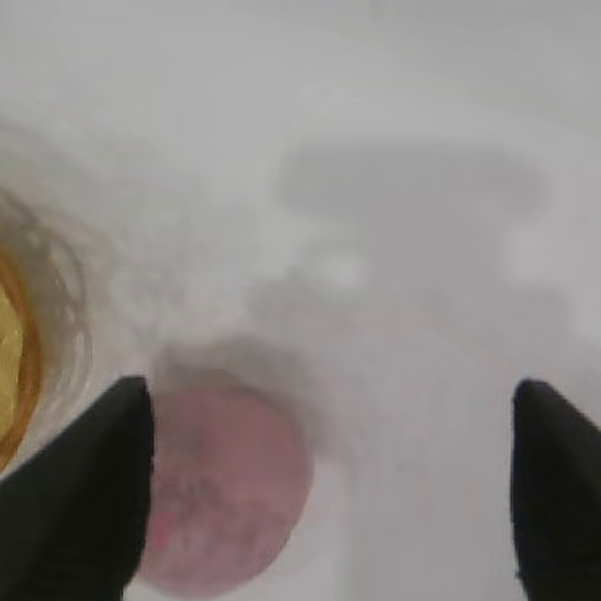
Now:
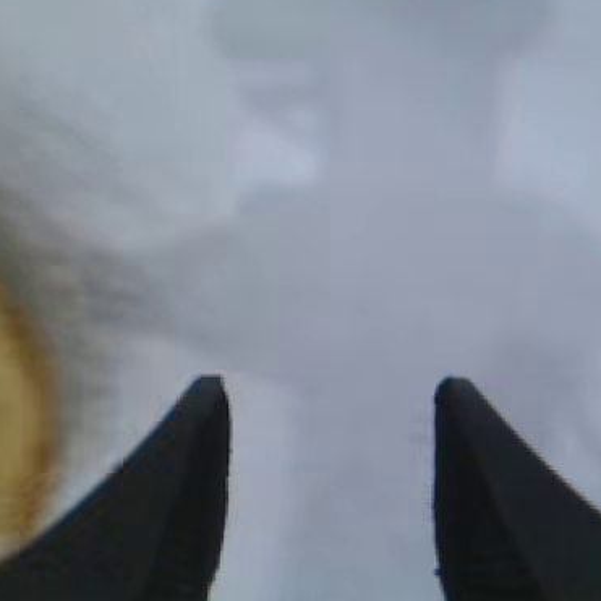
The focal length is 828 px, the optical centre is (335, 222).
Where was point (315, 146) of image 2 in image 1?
[209, 98]
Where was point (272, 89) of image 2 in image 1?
[170, 62]
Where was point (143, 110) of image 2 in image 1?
[74, 96]
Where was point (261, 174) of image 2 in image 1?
[171, 127]
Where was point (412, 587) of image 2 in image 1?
[350, 451]
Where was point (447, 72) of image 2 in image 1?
[300, 24]
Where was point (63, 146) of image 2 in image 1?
[17, 135]
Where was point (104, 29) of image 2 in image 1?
[38, 42]
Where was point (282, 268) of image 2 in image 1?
[199, 198]
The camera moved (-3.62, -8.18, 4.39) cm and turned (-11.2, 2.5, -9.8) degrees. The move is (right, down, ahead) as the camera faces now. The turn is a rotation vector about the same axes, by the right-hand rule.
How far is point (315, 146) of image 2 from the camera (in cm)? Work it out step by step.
Same point in image 1: (209, 98)
Lens distortion: small
Corrected for the turn = (209, 98) rotated by (11.2, -2.5, 9.8) degrees = (203, -100)
Disparity in y = -100 - 146 = -246 px
Pixels from centre = -100 - 222 = -322 px
Depth = (focal length · move down - pixels from centre · move ahead) / disparity = (828 · (-8.18) - (-322) · 4.39) / (-246) = (-6773.04 - (-1413.58)) / (-246) = -5359.46 / (-246) = 21.8 cm
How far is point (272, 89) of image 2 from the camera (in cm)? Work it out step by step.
Same point in image 1: (170, 62)
Lens distortion: small
Corrected for the turn = (170, 62) rotated by (11.2, -2.5, 9.8) degrees = (167, -148)
Disparity in y = -148 - 89 = -237 px
Pixels from centre = -148 - 222 = -370 px
Depth = (focal length · move down - pixels from centre · move ahead) / disparity = (828 · (-8.18) - (-370) · 4.39) / (-237) = (-6773.04 - (-1624.3)) / (-237) = -5148.74 / (-237) = 21.7 cm
